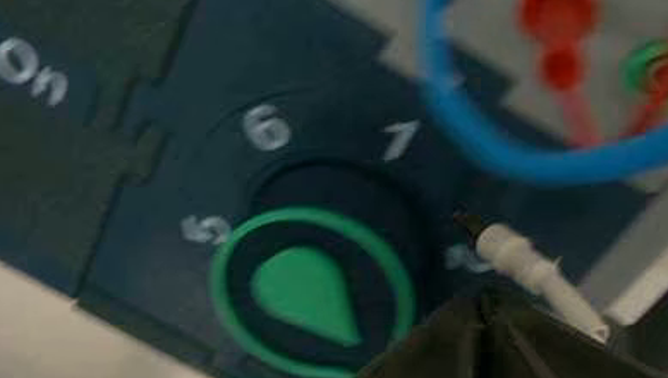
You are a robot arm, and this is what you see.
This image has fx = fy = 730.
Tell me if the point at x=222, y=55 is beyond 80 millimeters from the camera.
yes
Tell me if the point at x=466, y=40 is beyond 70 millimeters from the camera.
yes
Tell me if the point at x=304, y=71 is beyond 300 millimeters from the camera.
no
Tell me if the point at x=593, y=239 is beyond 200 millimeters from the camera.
no
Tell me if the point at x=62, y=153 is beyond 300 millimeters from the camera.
no
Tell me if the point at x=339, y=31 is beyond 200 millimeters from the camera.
no
